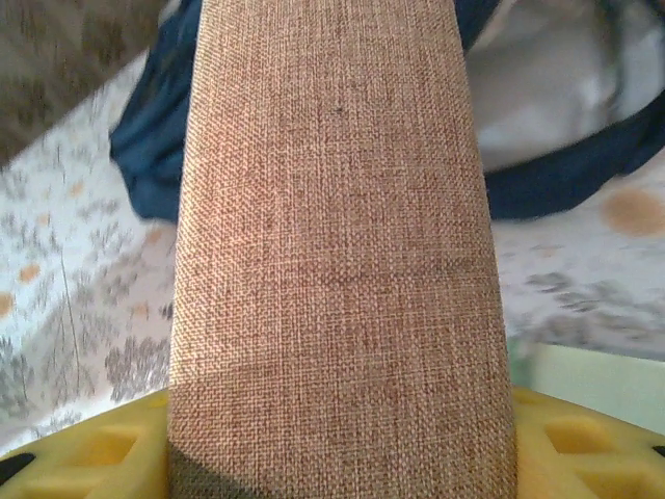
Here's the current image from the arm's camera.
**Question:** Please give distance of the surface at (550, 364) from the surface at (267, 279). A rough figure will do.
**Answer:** 27 centimeters

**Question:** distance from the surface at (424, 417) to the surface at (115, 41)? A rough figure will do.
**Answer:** 72 centimeters

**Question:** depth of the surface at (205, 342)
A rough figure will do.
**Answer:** 7 centimeters

